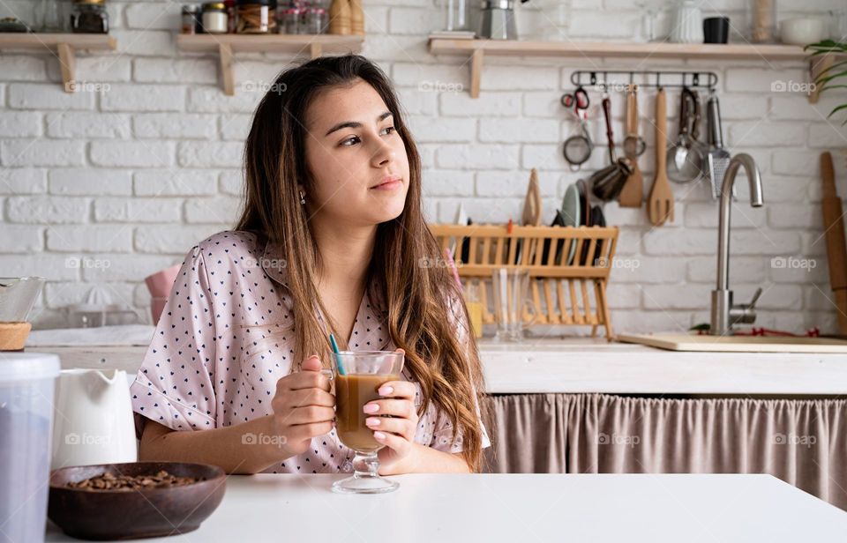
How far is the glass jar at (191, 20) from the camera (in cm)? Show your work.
Edge pixels: (189, 4), (190, 34)
Real size parallel to the image plane ≈ 9.6 cm
Size in pixels = sqrt((190 - 189)^2 + (34 - 4)^2) = 30 px
Focal length ≈ 890 px
Depth = focal length * real size / size in pixels = 890 * 9.6 / 30 = 284.8 cm
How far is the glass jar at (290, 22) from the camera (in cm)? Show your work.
Edge pixels: (290, 7), (290, 34)
Real size parallel to the image plane ≈ 8.6 cm
Size in pixels = 34 - 7 = 27 px
Depth = focal length * real size / size in pixels = 890 * 8.6 / 27 = 283.5 cm
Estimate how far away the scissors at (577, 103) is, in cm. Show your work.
Edge pixels: (560, 101), (590, 101)
Real size parallel to the image plane ≈ 10.2 cm
Size in pixels = 590 - 560 = 30 px
Depth = focal length * real size / size in pixels = 890 * 10.2 / 30 = 302.6 cm
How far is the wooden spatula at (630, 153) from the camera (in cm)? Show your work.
Edge pixels: (636, 85), (626, 207)
Real size parallel to the image plane ≈ 41.1 cm
Size in pixels = sqrt((636 - 626)^2 + (207 - 85)^2) = 122 px
Depth = focal length * real size / size in pixels = 890 * 41.1 / 122 = 299.8 cm
